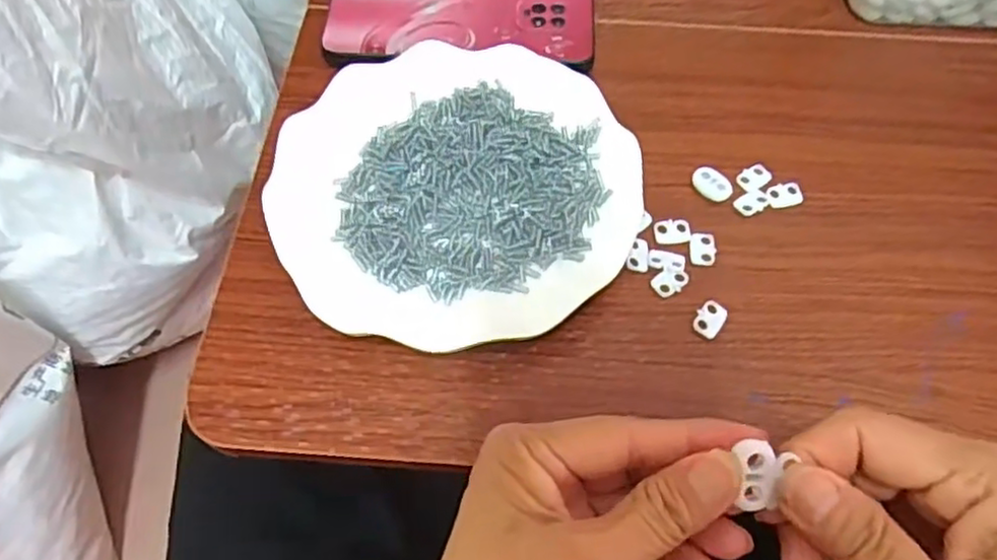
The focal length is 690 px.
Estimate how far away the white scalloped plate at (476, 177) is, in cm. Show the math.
Endpoints: (261, 196), (642, 196)
Real size ≈ 19.9 cm
Size in pixels = 642 - 261 = 381 px
Distance = focal length × real size / size in pixels = 690 × 19.9 / 381 = 36.0 cm
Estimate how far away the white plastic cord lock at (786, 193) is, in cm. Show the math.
Endpoints: (765, 195), (803, 195)
Real size ≈ 2.1 cm
Size in pixels = 803 - 765 = 38 px
Distance = focal length × real size / size in pixels = 690 × 2.1 / 38 = 38.1 cm
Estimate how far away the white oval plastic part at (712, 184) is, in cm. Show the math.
Endpoints: (694, 170), (728, 198)
Real size ≈ 2.4 cm
Size in pixels = √((728 - 694)² + (198 - 170)²) = 44 px
Distance = focal length × real size / size in pixels = 690 × 2.4 / 44 = 37.6 cm
